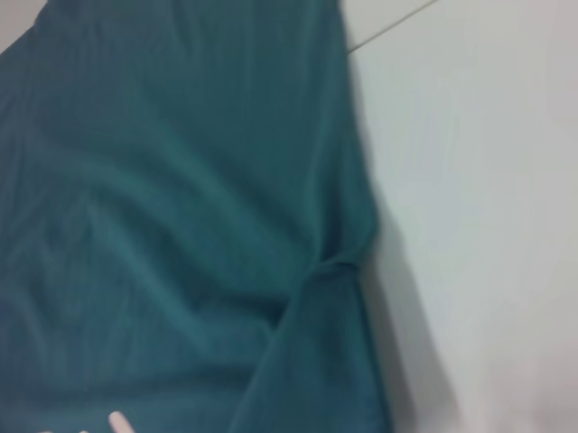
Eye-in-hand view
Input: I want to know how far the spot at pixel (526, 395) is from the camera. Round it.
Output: Close to 21cm.
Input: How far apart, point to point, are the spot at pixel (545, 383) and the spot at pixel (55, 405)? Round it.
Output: Estimated: 30cm.
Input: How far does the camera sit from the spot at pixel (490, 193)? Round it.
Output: It's 25cm away.
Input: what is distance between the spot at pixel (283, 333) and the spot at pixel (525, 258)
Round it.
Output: Just about 11cm.
